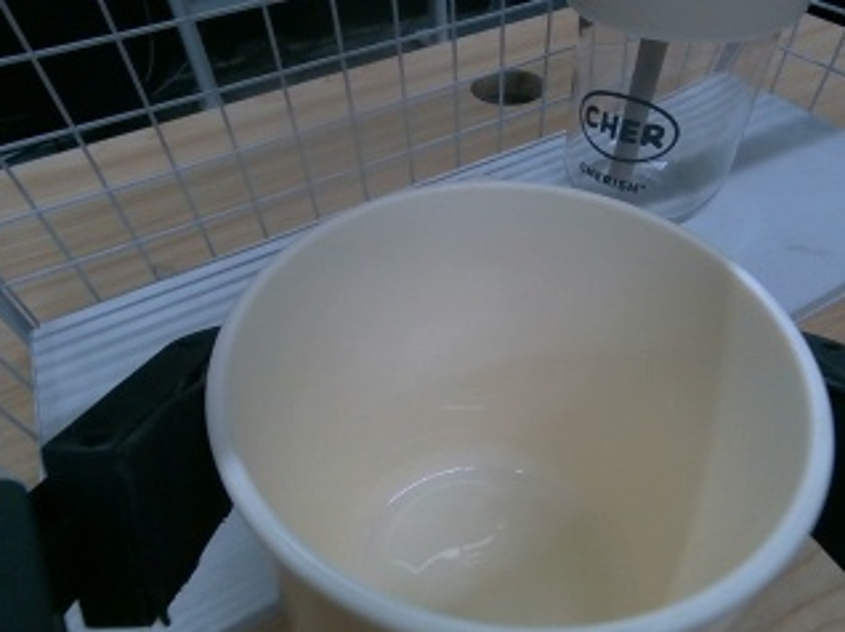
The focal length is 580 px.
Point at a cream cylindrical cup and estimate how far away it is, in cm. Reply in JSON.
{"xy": [519, 404], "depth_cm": 13.3}
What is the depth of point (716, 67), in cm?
19.6
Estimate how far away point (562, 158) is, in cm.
29.2
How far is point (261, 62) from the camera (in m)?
1.548
